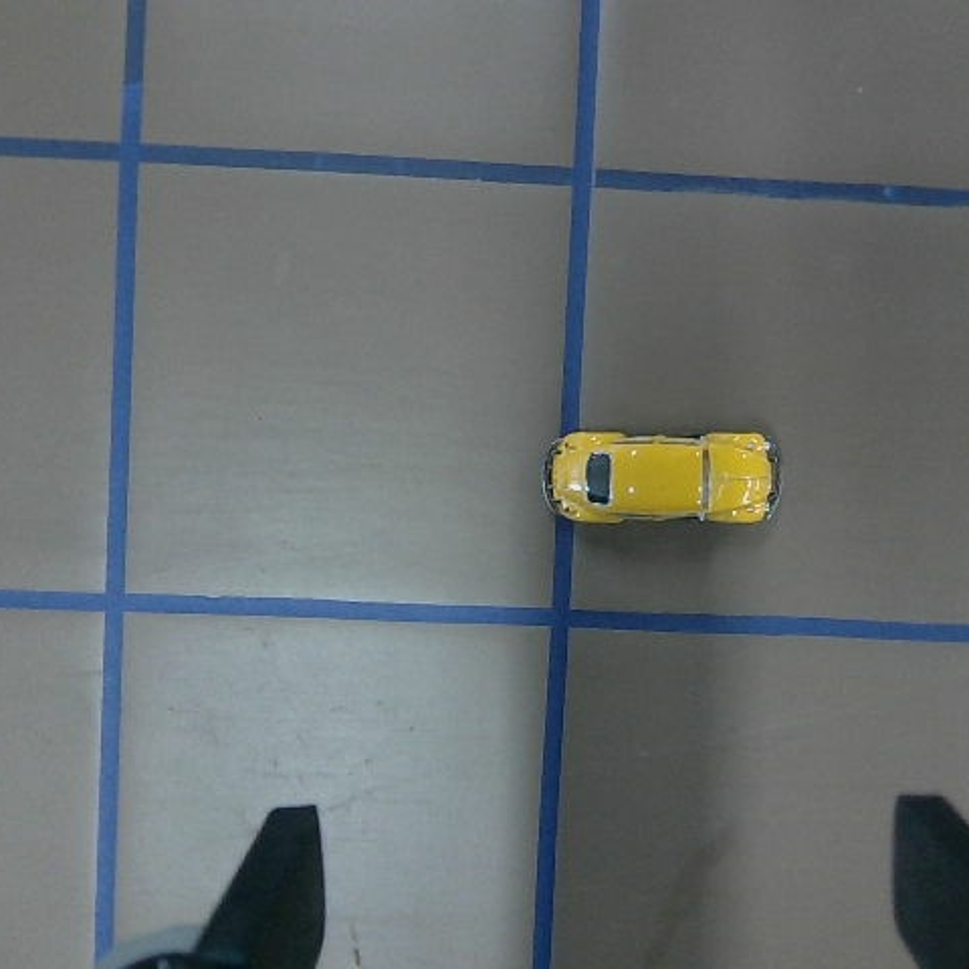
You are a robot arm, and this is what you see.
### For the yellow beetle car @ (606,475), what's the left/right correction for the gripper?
right by 25 mm

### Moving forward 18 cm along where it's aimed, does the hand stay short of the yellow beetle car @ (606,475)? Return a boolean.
true

